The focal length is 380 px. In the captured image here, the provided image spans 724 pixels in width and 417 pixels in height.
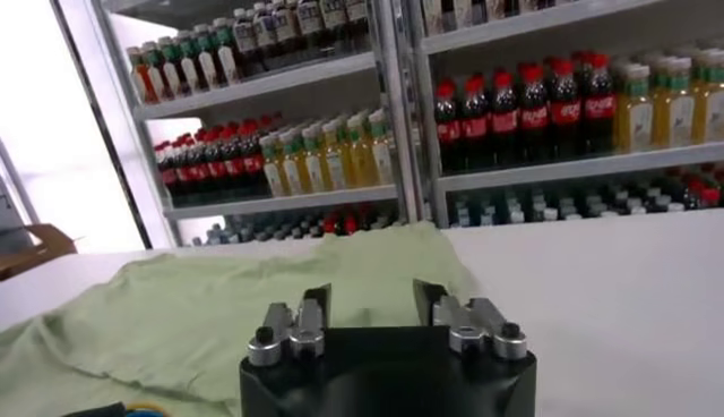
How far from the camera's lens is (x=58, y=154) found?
233.5 cm

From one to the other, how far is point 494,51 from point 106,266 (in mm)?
1155

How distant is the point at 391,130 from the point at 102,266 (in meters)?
0.658

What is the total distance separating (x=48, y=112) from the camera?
2246 mm

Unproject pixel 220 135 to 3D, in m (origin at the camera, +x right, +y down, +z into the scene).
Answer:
(-0.499, -0.264, 1.277)

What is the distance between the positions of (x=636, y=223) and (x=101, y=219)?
2.847 metres

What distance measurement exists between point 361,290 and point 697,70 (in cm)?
91.7

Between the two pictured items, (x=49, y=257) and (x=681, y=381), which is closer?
(x=681, y=381)

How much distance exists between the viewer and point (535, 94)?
90.0cm

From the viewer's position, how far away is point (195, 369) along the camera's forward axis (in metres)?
0.334

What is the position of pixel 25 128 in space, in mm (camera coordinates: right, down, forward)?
(-2137, -528, 2335)

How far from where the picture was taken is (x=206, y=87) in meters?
1.203

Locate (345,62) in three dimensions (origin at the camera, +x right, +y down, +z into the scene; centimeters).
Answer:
(-5.5, -39.5, 98.7)

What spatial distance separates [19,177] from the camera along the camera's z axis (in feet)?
8.164

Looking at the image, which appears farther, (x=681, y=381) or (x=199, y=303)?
(x=199, y=303)

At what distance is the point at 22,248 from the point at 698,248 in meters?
3.468

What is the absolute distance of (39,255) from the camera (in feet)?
7.623

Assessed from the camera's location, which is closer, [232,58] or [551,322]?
[551,322]

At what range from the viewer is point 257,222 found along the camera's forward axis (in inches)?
56.58

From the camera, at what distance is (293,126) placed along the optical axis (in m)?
1.266

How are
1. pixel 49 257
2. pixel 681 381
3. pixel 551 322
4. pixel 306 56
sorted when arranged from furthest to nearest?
pixel 49 257, pixel 306 56, pixel 551 322, pixel 681 381

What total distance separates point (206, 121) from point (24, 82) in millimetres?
1549

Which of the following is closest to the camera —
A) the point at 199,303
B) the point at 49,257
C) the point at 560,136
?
the point at 199,303
